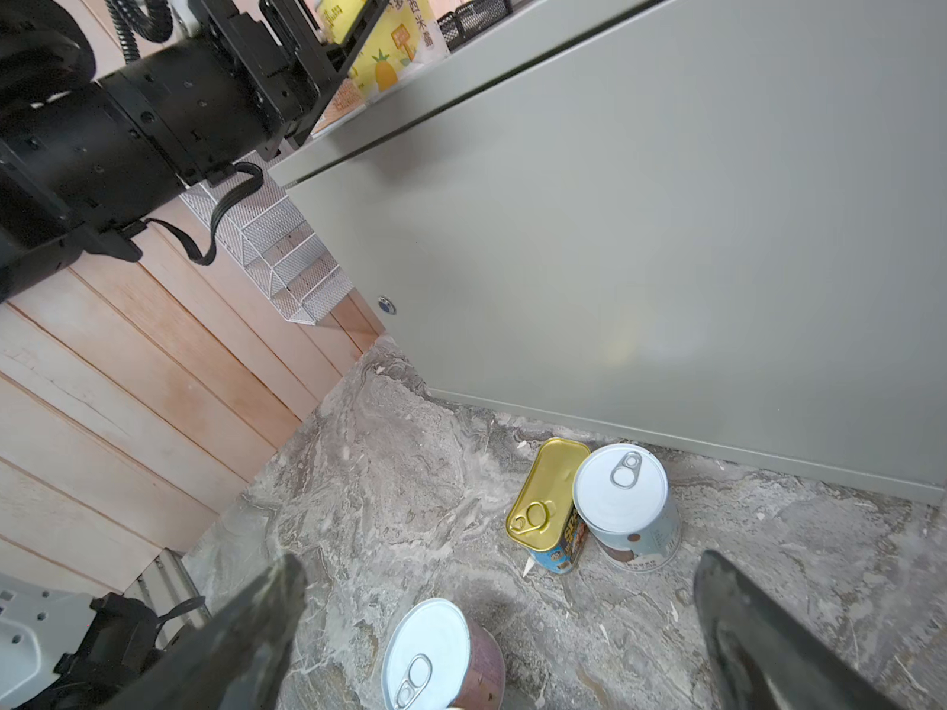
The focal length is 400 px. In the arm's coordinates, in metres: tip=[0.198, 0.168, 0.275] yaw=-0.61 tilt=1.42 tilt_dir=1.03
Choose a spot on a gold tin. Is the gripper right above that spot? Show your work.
Gold tin: at (545, 497)
Going straight down, the gripper lands: below the picture
Gap right in the picture: about -0.052 m
Gap up in the picture: about 0.166 m
Picture right, in the arm's axes = (cos(yaw), sin(yaw)) = (cos(-0.61), sin(-0.61)) = (0.820, -0.573)
Picture up, in the arm's axes = (-sin(yaw), cos(yaw)) = (0.573, 0.820)
Move = gap right * picture right + gap up * picture up = -0.052 * (0.820, -0.573) + 0.166 * (0.573, 0.820) = (0.052, 0.166) m
Goal = tip + move = (0.198, 0.168) + (0.052, 0.166) = (0.250, 0.334) m
Length of the move = sqrt(0.052^2 + 0.166^2) = 0.174 m
Lined up (within 0.02 m)? 0.174 >= 0.02, so no
